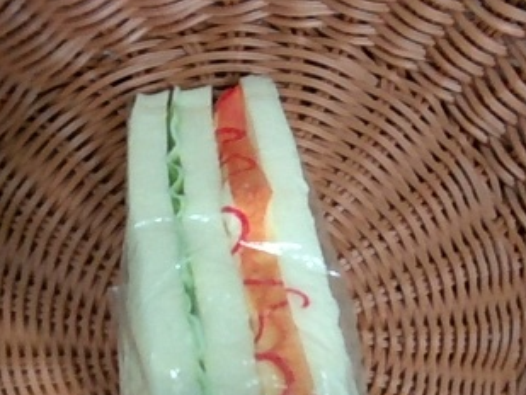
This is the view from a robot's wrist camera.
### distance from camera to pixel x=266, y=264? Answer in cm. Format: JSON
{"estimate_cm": 16.1}

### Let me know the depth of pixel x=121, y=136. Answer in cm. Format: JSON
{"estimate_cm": 23.2}

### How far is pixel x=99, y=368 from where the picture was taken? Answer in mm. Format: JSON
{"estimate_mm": 234}

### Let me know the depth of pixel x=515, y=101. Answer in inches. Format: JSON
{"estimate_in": 9.0}

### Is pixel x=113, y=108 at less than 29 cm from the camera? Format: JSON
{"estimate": true}

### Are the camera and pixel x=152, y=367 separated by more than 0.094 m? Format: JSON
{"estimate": true}

